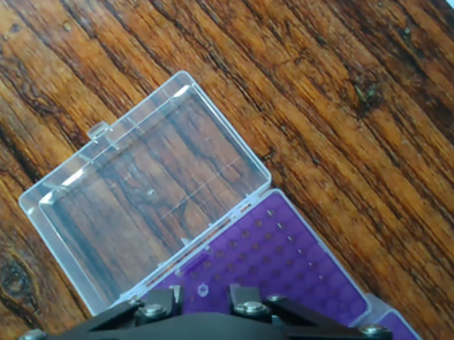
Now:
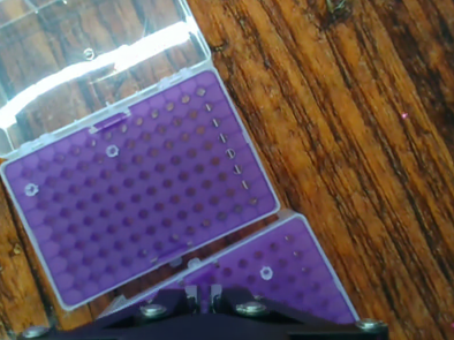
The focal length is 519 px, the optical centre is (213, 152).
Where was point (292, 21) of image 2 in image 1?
[329, 117]
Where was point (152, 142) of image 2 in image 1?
[237, 271]
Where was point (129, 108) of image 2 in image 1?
[209, 245]
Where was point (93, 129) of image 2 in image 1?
[180, 272]
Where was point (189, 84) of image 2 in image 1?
[259, 210]
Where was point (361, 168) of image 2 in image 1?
[428, 239]
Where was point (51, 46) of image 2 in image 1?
[112, 191]
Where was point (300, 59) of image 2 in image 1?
[345, 150]
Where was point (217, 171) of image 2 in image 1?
[304, 285]
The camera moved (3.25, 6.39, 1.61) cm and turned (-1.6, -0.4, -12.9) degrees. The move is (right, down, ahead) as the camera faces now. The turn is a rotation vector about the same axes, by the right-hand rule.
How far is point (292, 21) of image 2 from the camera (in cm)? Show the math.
Match in image 1: (329, 117)
Lens distortion: small
With the camera's turn undone = (329, 117) rotated by (1.6, 0.4, 12.9) degrees = (339, 130)
Shift in y = 130 − 21 = 109 px
Pixels from centre = 130 − 152 = -22 px
Depth = (focal length × move down − pixels from centre × move ahead) ÷ shift = (519 × 6.39 − (-22) × 1.61) ÷ 109 = (3316.41 − (-35.42)) ÷ 109 = 3351.83 ÷ 109 = 30.8 cm
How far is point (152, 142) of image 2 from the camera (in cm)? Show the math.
Match in image 1: (237, 271)
Lens distortion: small
With the camera's turn undone = (237, 271) rotated by (1.6, 0.4, 12.9) degrees = (215, 259)
Shift in y = 259 − 142 = 117 px
Pixels from centre = 259 − 152 = 107 px
Depth = (focal length × move down − pixels from centre × move ahead) ÷ shift = (519 × 6.39 − 107 × 1.61) ÷ 117 = (3316.41 − 172.27) ÷ 117 = 3144.14 ÷ 117 = 26.9 cm
